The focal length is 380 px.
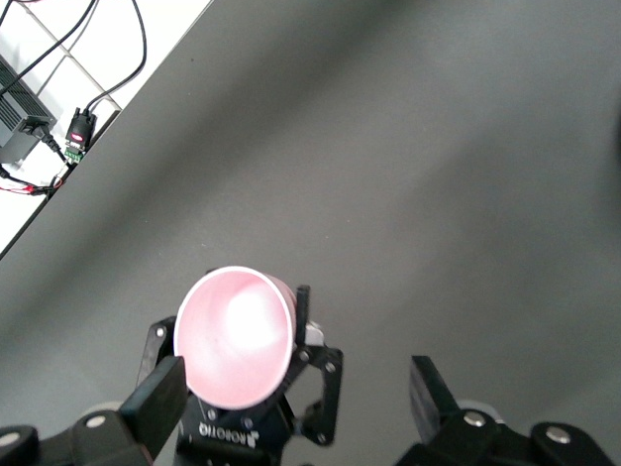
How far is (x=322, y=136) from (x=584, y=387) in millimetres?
555

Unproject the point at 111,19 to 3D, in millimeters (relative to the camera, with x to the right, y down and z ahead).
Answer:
(-306, -328, 589)

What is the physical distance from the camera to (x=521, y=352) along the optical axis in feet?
1.913

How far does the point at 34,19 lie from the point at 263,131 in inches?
16.13

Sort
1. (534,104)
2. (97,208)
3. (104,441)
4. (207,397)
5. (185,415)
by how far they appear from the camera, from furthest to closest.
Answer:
1. (97,208)
2. (534,104)
3. (185,415)
4. (207,397)
5. (104,441)

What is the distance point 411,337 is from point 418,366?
502 millimetres

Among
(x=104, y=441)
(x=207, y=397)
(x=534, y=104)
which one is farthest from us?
(x=534, y=104)

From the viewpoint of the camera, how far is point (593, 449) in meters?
0.090

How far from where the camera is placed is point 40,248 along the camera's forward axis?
2.302 feet

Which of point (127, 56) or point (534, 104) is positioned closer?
point (534, 104)

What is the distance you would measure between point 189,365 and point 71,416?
73.9 centimetres

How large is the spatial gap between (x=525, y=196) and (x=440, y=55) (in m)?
0.230

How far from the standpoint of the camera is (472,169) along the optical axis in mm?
540

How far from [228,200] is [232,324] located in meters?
0.372

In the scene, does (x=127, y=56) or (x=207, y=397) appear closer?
(x=207, y=397)

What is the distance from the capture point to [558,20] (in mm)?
485

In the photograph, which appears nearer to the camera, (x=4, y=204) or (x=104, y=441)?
(x=104, y=441)

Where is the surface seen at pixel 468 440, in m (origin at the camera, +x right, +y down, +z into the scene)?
(0.040, 0.053, 0.096)

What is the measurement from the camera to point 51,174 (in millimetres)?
663

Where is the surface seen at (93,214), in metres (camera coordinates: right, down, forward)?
(-0.376, -0.032, 0.666)

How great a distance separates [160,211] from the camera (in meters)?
0.642

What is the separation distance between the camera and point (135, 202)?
25.45 inches

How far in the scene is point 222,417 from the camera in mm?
260
